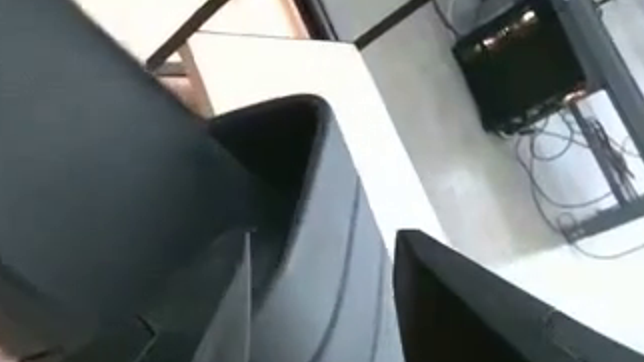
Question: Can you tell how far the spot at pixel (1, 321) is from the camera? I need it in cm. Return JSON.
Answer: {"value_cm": 12.7}

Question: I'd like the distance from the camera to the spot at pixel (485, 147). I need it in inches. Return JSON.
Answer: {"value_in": 115.9}

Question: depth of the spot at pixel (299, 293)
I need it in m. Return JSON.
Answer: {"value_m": 0.141}

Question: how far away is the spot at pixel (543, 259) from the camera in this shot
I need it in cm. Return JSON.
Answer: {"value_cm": 289.9}

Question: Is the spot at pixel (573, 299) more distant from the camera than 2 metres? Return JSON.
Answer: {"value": true}

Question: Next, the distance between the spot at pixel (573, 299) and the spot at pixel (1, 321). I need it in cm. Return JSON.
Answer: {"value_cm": 307.7}

